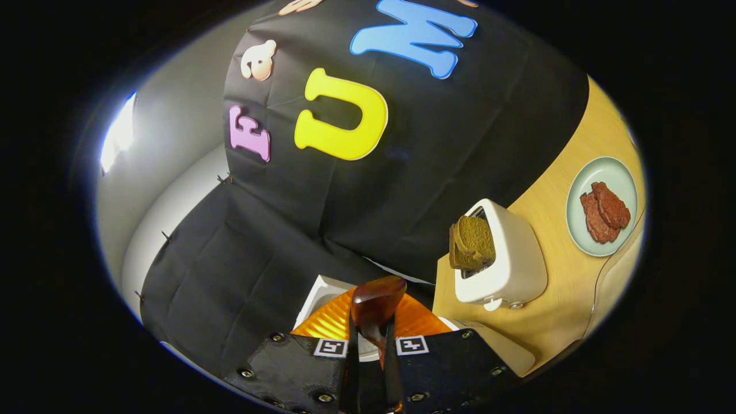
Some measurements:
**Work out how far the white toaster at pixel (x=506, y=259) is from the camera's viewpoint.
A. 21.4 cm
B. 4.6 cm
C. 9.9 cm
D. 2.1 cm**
A

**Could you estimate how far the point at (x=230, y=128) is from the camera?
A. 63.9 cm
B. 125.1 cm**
A

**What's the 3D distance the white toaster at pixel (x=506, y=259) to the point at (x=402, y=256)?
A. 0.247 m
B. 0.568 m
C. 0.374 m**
B

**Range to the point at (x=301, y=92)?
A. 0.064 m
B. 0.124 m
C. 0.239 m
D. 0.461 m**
D

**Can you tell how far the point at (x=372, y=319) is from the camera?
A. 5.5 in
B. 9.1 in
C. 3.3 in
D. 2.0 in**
C

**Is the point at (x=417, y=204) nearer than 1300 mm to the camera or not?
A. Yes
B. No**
A

